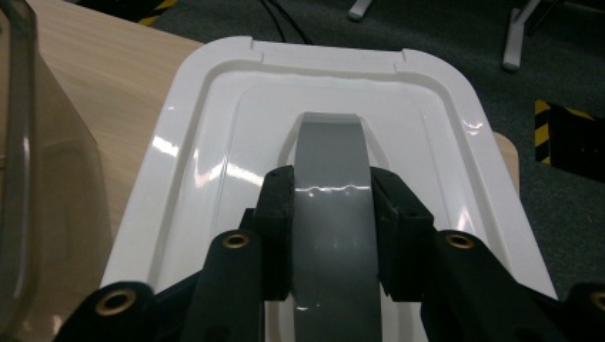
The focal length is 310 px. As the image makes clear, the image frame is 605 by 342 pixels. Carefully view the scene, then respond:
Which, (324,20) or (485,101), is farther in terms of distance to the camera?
(324,20)

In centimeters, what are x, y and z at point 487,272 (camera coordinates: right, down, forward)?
(3.7, 2.0, 6.1)

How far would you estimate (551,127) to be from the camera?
123.6cm

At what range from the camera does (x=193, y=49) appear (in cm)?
37.8

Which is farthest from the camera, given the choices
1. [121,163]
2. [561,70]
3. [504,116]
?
[561,70]

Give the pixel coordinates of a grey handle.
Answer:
[331,147]

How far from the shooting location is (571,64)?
146.2 cm

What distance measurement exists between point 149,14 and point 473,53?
1.526m

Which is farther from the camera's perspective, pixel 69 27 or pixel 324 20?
pixel 324 20

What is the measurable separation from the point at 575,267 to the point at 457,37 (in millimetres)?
1110

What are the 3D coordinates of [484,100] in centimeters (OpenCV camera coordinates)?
(76.7, -29.6, 129.6)

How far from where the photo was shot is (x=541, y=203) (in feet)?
3.460

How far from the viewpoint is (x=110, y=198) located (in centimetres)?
26.7

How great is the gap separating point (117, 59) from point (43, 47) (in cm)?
8.9

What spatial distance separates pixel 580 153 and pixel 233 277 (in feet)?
5.093

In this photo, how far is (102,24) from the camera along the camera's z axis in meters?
0.391

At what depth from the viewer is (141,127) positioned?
0.309m

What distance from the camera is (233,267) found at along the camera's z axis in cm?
6.3
